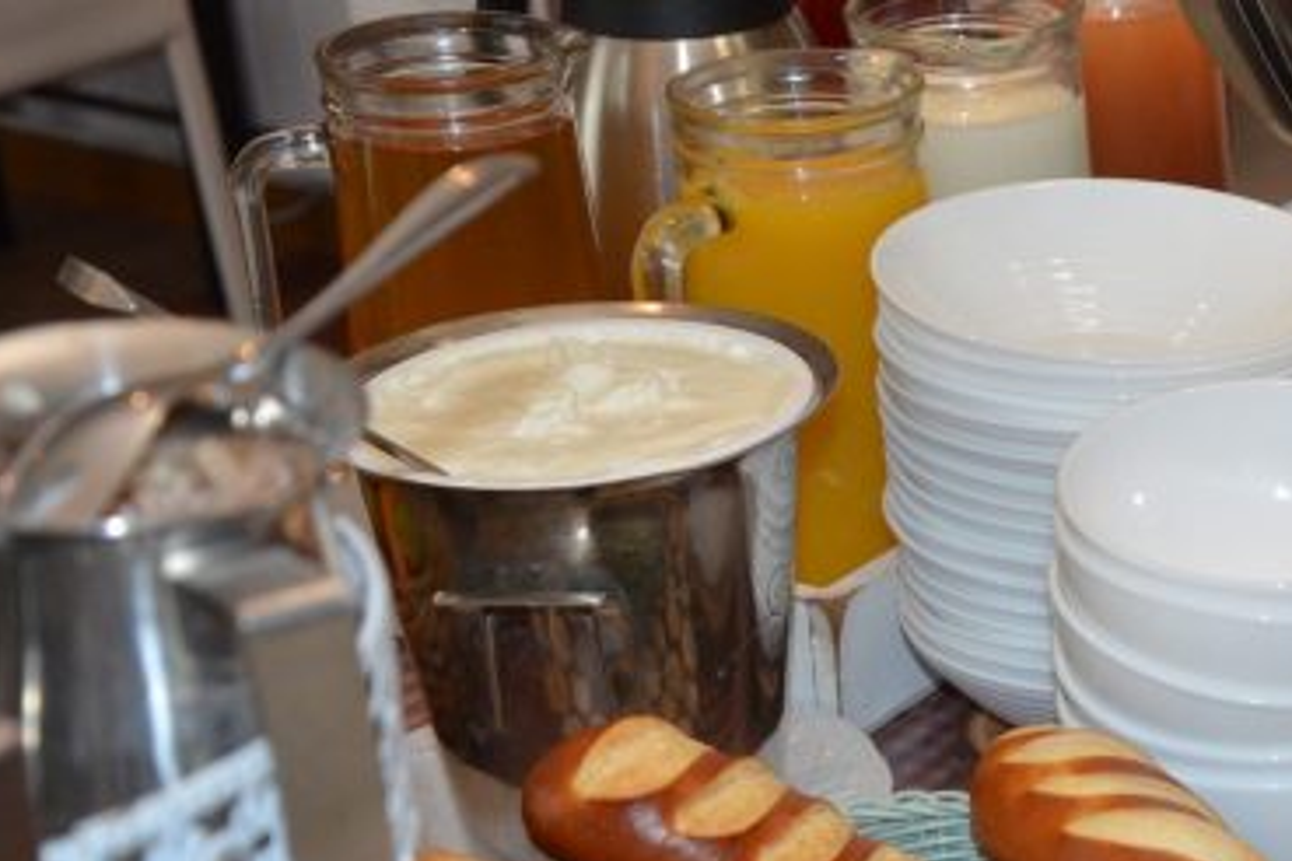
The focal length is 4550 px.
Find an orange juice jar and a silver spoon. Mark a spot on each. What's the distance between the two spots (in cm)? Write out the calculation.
Orange juice jar: at (796, 246), depth ≈ 173.0 cm
Silver spoon: at (134, 414), depth ≈ 98.5 cm
Difference across the image ≈ 16.0 cm
Depth difference = 173.0 - 98.5 = 74.5 cm
Total distance = sqrt(difference across the image^2 + depth difference^2) = sqrt(16.0^2 + 74.5^2) = 76.2 cm
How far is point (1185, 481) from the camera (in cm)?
161.5
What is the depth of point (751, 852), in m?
1.431
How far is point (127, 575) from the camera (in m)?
0.972
